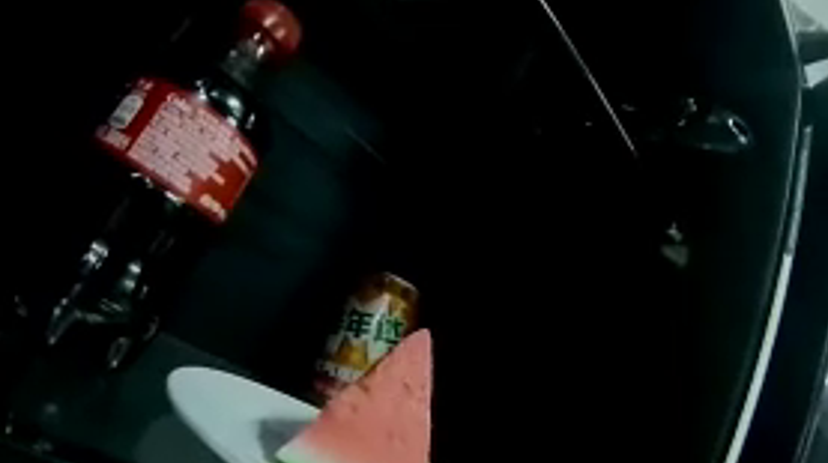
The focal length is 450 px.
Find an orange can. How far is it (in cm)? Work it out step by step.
Location: (381, 309)
Edge pixels: (314, 378), (407, 285)
Size in pixels = √((407 - 314)² + (378 - 285)²) = 132 px
Physical size ≈ 9.9 cm
Depth = focal length · physical size / size in pixels = 450 · 9.9 / 132 = 33.8 cm
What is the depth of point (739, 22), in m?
0.232
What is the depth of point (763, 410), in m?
0.207
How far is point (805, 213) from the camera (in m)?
0.223
